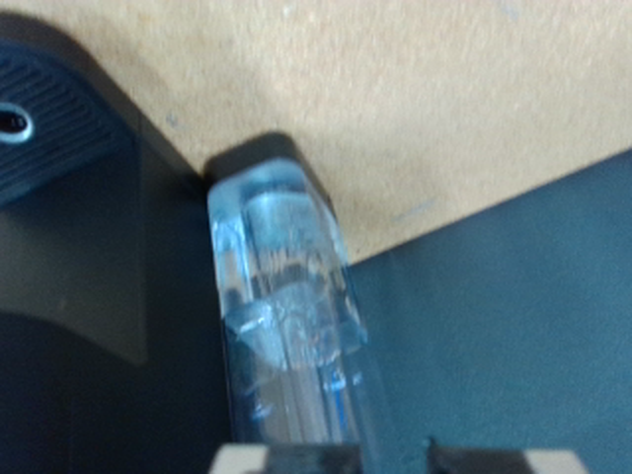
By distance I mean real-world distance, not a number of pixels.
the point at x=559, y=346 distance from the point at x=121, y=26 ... 41.0 centimetres
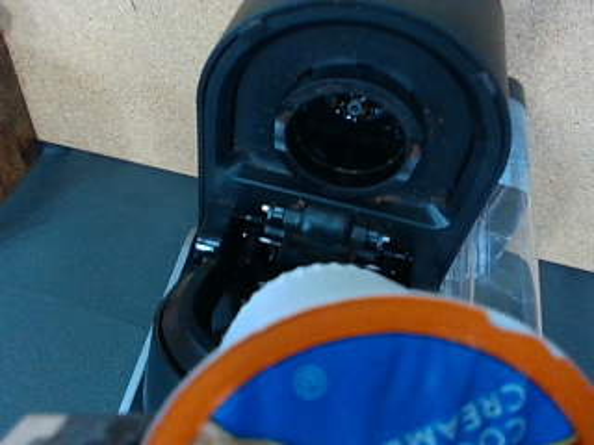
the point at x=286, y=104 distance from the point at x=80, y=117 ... 47.8 centimetres
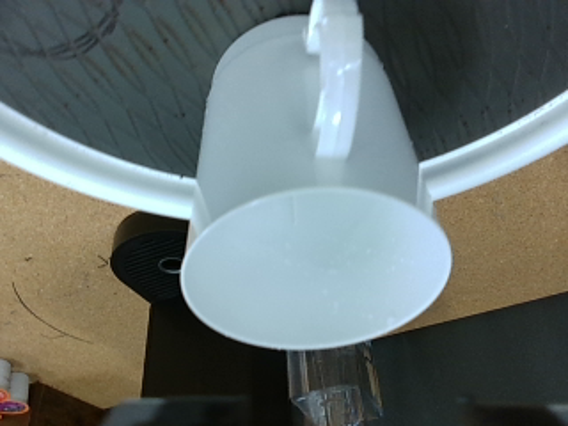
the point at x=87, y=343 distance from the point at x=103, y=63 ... 60.9 centimetres
